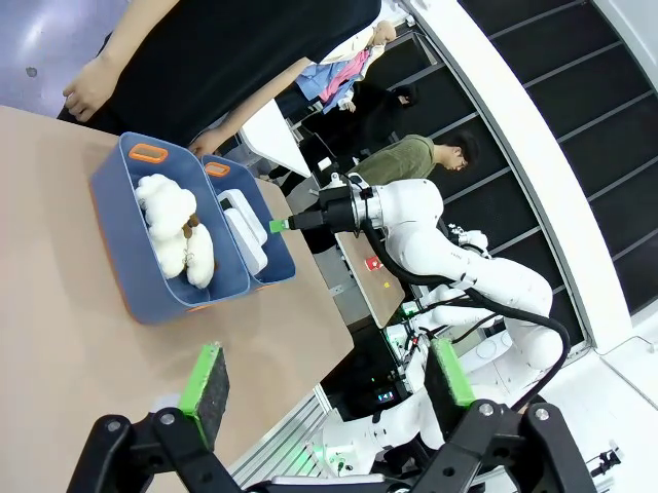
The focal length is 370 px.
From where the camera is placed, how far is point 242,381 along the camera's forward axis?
61.2 cm

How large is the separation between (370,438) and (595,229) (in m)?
3.879

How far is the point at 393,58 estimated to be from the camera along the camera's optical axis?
4.162 meters

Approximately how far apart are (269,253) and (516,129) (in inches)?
153.29

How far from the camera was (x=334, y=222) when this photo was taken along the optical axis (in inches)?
27.11

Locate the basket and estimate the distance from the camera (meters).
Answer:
(280, 269), 0.807 meters

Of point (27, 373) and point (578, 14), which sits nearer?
point (27, 373)

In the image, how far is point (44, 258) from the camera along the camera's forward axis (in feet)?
1.203

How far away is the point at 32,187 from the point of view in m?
0.380

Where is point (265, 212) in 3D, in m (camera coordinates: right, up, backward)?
(-0.140, 0.089, -0.819)

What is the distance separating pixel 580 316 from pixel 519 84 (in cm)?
281.3

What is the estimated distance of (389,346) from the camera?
2.025m

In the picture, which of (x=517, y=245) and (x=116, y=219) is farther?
(x=517, y=245)

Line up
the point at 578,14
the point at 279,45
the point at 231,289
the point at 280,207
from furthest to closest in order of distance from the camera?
the point at 578,14 > the point at 280,207 > the point at 279,45 > the point at 231,289

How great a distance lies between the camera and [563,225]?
3573mm

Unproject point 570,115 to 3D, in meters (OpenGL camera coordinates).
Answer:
(2.751, 1.557, -3.425)

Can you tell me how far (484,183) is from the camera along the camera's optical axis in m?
4.092

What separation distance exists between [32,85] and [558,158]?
4606 mm
